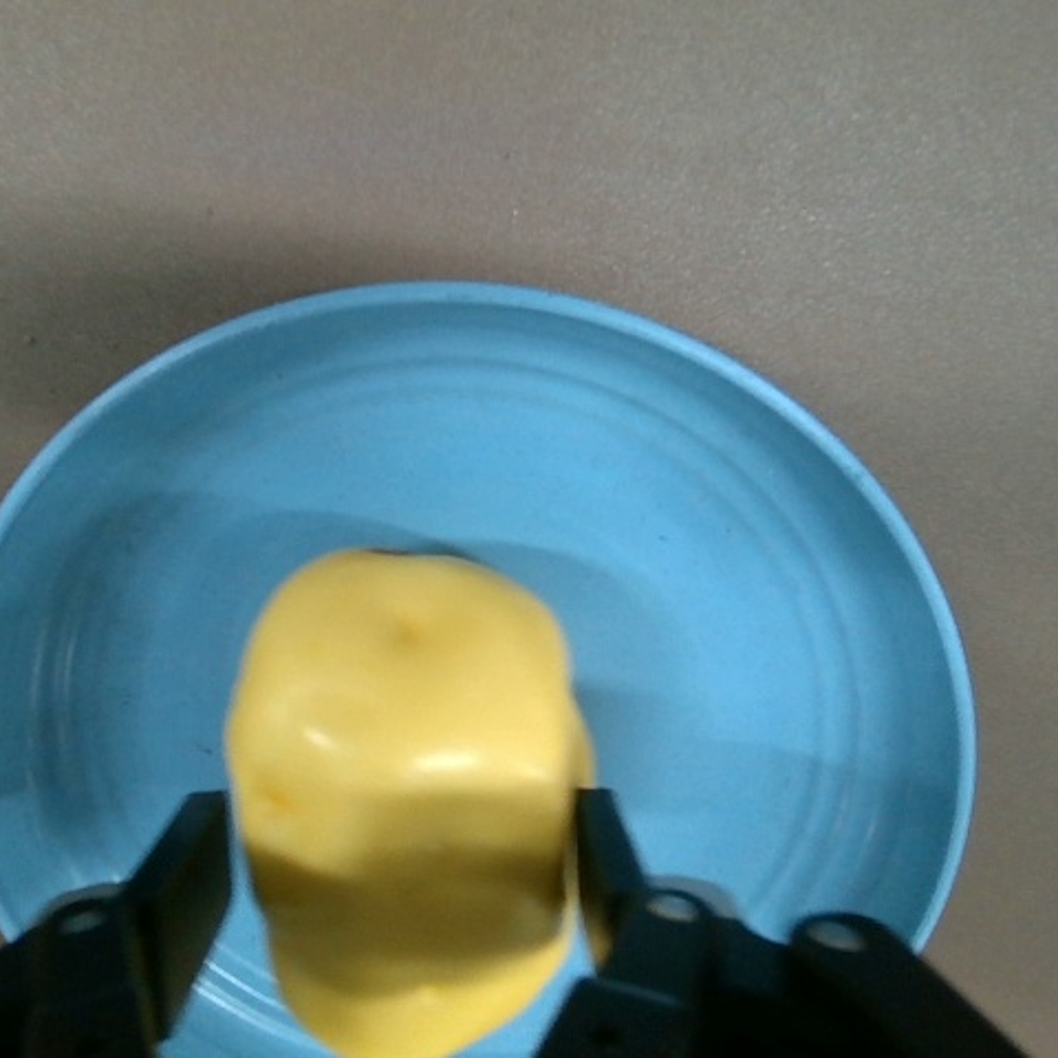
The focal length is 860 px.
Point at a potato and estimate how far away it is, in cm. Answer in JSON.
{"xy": [400, 781], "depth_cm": 13.6}
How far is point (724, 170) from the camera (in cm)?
15.3
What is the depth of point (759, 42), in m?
0.147
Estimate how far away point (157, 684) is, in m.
0.179
